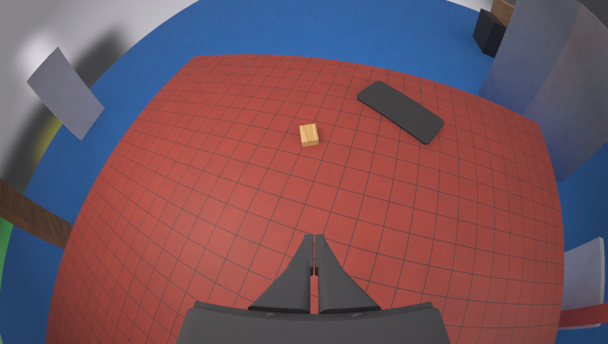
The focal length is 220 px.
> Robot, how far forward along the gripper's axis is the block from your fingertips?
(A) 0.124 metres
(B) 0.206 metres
(B)
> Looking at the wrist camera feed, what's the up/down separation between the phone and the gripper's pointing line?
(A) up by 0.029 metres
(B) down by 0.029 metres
(A)
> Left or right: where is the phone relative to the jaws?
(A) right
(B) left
(A)
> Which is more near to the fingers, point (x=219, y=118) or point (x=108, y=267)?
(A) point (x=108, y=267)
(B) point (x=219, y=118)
(B)
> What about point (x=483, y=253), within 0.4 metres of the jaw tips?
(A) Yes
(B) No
(A)
